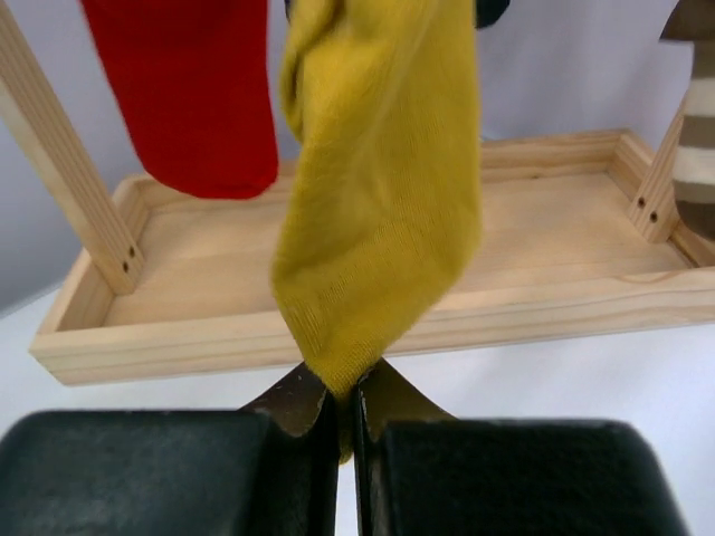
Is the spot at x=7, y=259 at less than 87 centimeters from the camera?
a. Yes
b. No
a. Yes
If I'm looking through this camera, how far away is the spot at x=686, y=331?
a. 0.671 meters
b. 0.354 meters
b. 0.354 meters
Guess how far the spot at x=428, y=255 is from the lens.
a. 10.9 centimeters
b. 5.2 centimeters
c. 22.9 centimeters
a. 10.9 centimeters
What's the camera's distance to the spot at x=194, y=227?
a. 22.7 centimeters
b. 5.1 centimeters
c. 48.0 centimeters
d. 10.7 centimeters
c. 48.0 centimeters
